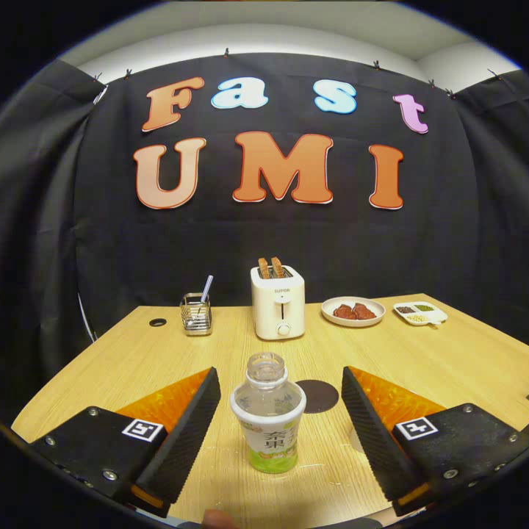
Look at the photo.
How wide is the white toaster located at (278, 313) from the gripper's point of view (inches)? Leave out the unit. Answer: 4.2
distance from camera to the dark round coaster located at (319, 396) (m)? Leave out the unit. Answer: 0.345
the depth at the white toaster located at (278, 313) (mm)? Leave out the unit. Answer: 502
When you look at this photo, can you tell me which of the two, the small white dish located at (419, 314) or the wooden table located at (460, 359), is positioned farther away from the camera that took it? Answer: small white dish
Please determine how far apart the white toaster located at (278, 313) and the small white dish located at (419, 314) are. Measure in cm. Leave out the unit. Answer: 42.1
